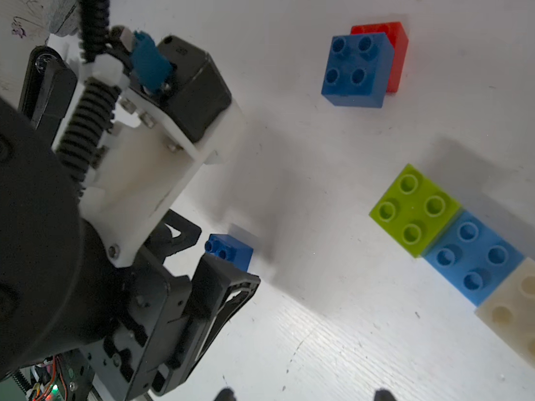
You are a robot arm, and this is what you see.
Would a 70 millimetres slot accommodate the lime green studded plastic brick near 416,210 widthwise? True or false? true
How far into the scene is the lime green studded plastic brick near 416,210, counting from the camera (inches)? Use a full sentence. The distance between the lens and the lime green studded plastic brick near 416,210 is 6 inches.
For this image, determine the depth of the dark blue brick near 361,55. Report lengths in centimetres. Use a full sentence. From the viewpoint of this photo, the dark blue brick near 361,55 is 18 centimetres away.
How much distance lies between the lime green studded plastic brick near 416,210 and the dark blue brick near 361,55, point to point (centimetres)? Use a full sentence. The Euclidean distance from the lime green studded plastic brick near 416,210 to the dark blue brick near 361,55 measures 8 centimetres.
